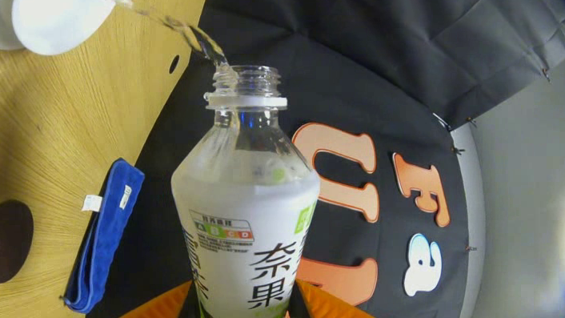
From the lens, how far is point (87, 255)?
318 millimetres

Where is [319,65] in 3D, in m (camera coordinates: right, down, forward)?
(0.152, -0.402, 0.920)

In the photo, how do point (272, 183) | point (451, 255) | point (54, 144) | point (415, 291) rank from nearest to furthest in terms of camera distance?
point (272, 183) < point (54, 144) < point (415, 291) < point (451, 255)

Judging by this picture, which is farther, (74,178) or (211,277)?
(74,178)

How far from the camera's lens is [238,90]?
91 mm

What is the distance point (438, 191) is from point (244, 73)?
118.0 centimetres

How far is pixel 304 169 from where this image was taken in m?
0.096

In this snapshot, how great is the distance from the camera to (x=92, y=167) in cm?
31.8

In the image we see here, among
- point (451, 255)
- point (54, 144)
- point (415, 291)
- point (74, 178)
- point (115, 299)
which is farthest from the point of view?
point (451, 255)

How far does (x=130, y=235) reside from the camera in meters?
0.458

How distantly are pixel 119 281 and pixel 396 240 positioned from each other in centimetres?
79.0

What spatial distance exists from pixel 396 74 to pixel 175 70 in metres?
0.966

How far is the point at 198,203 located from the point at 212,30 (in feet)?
2.933

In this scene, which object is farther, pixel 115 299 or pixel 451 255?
pixel 451 255

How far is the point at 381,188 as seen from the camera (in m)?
0.809

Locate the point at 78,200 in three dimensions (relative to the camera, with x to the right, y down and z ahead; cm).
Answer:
(-29.8, 6.9, 29.0)

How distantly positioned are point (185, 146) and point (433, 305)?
1.077 m

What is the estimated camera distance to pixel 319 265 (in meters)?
0.582

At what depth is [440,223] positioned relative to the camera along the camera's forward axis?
0.915 metres

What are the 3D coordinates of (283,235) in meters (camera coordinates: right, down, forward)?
(0.001, 0.031, 0.089)

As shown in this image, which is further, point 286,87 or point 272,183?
point 286,87

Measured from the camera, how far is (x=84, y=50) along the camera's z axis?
193mm

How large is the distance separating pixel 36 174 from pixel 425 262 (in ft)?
3.512
